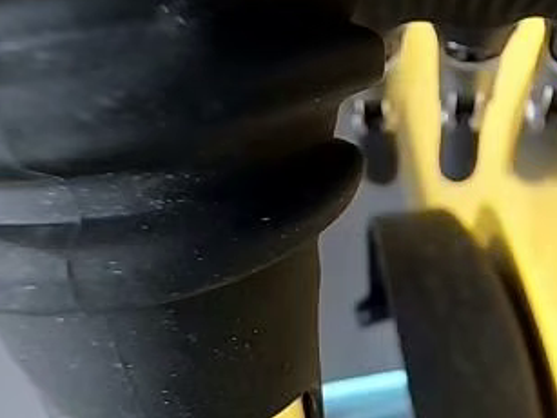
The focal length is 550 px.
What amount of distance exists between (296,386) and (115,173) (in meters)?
0.04

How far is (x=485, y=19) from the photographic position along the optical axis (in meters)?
0.10

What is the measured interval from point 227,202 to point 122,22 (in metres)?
0.02

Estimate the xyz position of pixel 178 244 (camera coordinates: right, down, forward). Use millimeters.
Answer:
(-10, 4, 62)

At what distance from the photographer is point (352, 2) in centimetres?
6.7

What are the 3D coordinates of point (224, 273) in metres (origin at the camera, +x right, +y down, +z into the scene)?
(-0.006, 0.007, 0.064)

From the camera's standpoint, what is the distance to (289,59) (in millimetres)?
59

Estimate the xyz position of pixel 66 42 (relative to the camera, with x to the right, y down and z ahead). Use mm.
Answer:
(-18, -15, 55)

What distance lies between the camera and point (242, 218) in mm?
63

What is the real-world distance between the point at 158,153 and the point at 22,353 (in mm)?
37

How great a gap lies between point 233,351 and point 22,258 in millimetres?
27

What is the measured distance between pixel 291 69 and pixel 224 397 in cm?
4.6

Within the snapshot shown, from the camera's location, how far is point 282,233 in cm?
6.5

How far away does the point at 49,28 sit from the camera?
0.05 metres

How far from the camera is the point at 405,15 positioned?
0.335 ft

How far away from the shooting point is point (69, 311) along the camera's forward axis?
0.218ft

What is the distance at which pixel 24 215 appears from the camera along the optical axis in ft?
0.21
